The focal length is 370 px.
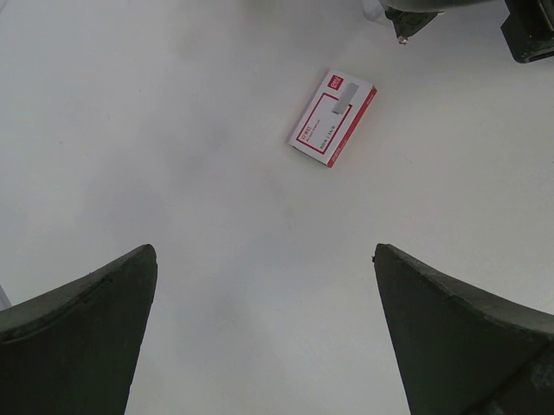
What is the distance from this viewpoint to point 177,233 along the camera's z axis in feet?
1.12

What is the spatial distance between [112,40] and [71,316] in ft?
1.29

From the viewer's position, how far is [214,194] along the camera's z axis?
33.0 centimetres

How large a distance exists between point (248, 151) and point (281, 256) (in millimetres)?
94

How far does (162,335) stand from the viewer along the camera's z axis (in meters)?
0.34

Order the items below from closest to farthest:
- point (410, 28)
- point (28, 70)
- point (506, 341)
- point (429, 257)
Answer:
point (506, 341) → point (410, 28) → point (429, 257) → point (28, 70)

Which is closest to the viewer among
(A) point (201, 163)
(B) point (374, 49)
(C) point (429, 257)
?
(C) point (429, 257)

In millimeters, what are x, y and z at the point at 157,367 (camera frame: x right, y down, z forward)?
(-108, 145, 334)

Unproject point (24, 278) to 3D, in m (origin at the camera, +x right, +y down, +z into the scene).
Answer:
(-0.284, 0.080, 0.410)

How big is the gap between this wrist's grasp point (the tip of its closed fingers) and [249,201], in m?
0.17

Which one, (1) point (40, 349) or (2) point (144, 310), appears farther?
(2) point (144, 310)

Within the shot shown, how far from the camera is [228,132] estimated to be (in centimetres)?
33.1

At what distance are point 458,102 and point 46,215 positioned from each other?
1.368 feet

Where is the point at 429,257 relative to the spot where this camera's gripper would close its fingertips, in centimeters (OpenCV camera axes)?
(11.2, 1.6, 11.3)

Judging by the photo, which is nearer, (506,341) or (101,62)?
(506,341)

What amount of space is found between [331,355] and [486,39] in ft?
0.83

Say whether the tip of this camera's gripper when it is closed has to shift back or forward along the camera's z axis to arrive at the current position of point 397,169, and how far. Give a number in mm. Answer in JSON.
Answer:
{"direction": "forward", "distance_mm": 127}

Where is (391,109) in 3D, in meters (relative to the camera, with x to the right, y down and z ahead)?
(0.086, -0.074, 0.282)

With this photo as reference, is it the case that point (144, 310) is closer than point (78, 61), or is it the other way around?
point (144, 310)

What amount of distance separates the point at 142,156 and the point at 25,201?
6.79 inches

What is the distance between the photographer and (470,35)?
26.6 centimetres

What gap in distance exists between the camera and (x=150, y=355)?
33.9 centimetres

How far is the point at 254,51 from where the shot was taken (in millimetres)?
330

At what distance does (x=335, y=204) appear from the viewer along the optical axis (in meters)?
0.29

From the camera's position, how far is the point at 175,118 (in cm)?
35.4

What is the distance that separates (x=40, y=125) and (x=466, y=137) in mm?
438

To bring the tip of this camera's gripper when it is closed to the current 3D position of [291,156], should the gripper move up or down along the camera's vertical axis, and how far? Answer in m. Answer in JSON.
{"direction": "up", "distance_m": 0.060}
